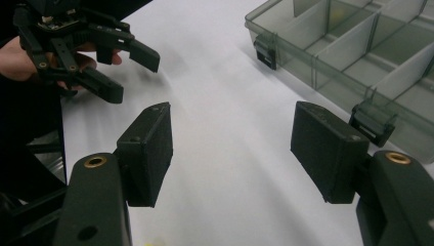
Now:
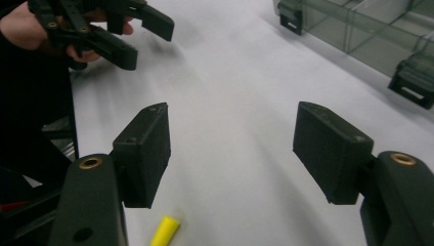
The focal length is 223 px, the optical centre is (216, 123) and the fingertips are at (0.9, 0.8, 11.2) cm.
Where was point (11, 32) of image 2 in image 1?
[3, 66]
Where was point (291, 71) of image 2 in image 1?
[266, 104]
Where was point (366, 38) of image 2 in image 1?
[328, 80]
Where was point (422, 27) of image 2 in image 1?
[378, 68]
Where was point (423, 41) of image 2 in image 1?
[370, 91]
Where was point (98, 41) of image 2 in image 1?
[86, 78]
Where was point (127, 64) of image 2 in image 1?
[113, 98]
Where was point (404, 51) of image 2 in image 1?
[357, 97]
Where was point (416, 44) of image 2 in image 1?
[365, 93]
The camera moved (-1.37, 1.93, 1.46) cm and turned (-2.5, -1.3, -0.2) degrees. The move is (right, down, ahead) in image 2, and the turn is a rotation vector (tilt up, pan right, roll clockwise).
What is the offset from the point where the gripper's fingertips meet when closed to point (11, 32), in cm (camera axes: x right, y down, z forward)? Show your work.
In image 1: (3, 66)
Lens distortion: small
Without the rotation = (3, 66) rotated by (2.5, 1.3, 0.2) degrees = (10, 56)
Shift in y = 56 - 32 = 24 px
Pixels from centre = 56 - 123 = -67 px
Depth = (focal length * move down - pixels from centre * move ahead) / shift = (223 * 1.93 - (-67) * 1.46) / 24 = (430.39 - (-97.82)) / 24 = 528.21 / 24 = 22.0 cm
Right of the camera = (x - centre x) * depth / focal length = (11 - 216) * 22.0 / 223 = -20.2 cm
Down from the camera = (y - centre y) * depth / focal length = (32 - 123) * 22.0 / 223 = -9.0 cm
From the fingertips = (right, down, depth) - fingertips = (-20.2, -9.0, 22.0) - (0.9, 0.8, 11.2) = (-21.1, -9.8, 10.8) cm
Between the fingers? no
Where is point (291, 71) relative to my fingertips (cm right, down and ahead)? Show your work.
In image 1: (266, 104)
Lens distortion: small
Without the rotation = (266, 104) rotated by (2.5, 1.3, 0.2) degrees = (272, 94)
Shift in y = 94 - 71 = 23 px
Pixels from centre = 94 - 123 = -29 px
Depth = (focal length * move down - pixels from centre * move ahead) / shift = (223 * 1.93 - (-29) * 1.46) / 23 = (430.39 - (-42.34)) / 23 = 472.73 / 23 = 20.6 cm
Right of the camera = (x - centre x) * depth / focal length = (291 - 216) * 20.6 / 223 = 6.9 cm
Down from the camera = (y - centre y) * depth / focal length = (71 - 123) * 20.6 / 223 = -4.8 cm
From the fingertips = (right, down, depth) - fingertips = (6.9, -4.8, 20.6) - (0.9, 0.8, 11.2) = (6.0, -5.6, 9.4) cm
Between the fingers? no
